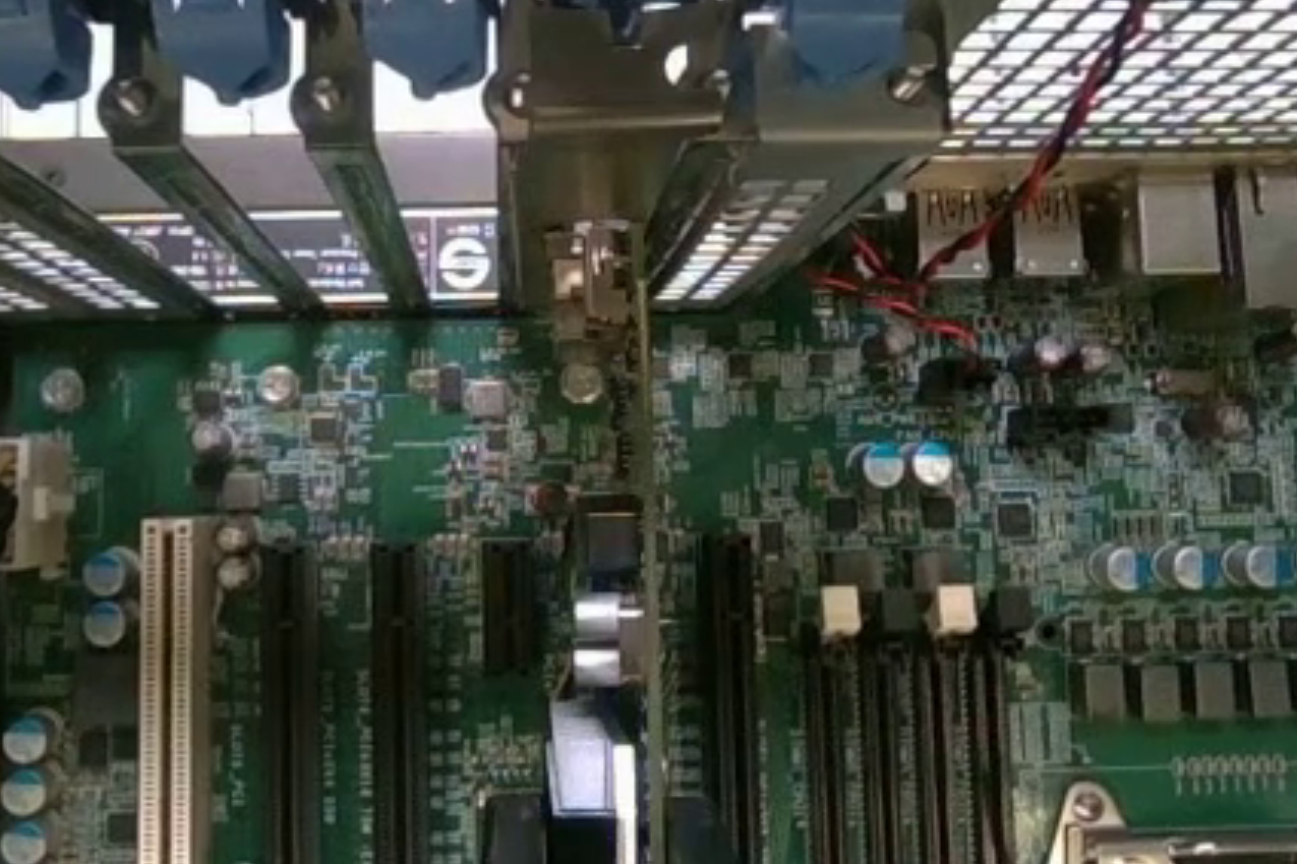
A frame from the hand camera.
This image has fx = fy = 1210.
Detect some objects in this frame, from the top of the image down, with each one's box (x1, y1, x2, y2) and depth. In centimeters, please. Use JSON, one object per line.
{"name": "blue silver capacitor", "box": [848, 443, 906, 492], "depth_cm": 22.7}
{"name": "black memory slot", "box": [479, 537, 540, 678], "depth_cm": 22.6}
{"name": "blue silver capacitor", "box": [79, 546, 140, 598], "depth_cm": 22.4}

